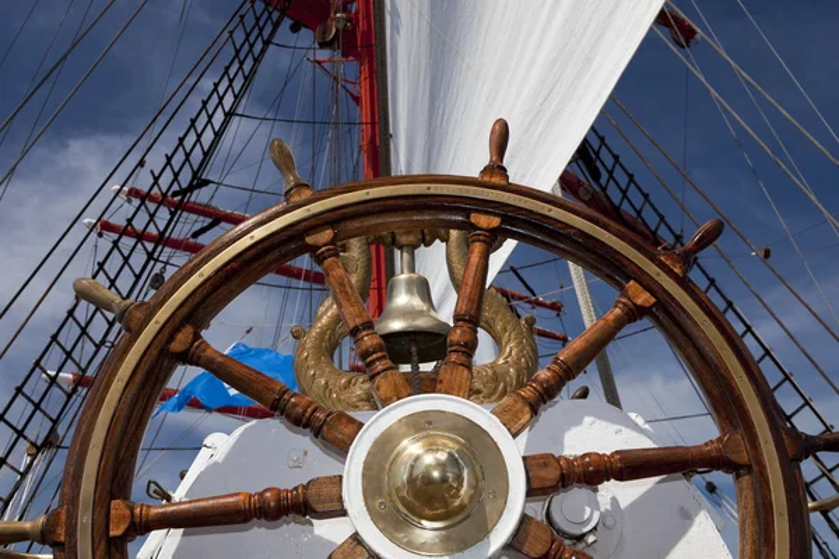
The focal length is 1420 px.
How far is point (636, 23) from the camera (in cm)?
471.0
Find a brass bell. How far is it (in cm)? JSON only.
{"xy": [411, 316], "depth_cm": 365.0}
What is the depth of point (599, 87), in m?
4.764
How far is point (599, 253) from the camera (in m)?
2.985
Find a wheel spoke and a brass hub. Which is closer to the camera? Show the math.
Wheel spoke: pixel (473, 278), depth ≈ 303.3 cm
Brass hub: pixel (434, 480), depth ≈ 268.6 cm
Depths: 268.6 < 303.3
Answer: brass hub
